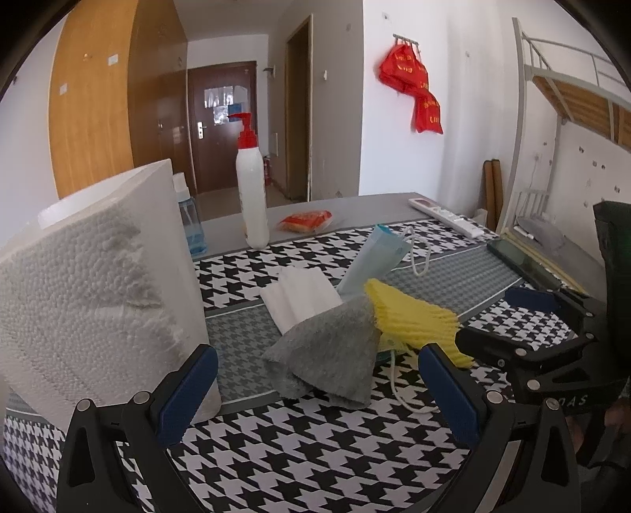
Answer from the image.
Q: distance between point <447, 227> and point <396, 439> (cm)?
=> 41.9 centimetres
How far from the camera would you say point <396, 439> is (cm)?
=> 13.6 centimetres
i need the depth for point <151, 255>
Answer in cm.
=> 9.0 centimetres
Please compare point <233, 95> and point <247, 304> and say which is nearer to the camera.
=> point <247, 304>
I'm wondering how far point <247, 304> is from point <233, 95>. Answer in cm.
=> 373.9 centimetres
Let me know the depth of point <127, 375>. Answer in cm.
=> 9.3 centimetres
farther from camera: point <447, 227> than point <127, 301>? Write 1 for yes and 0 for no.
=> 1
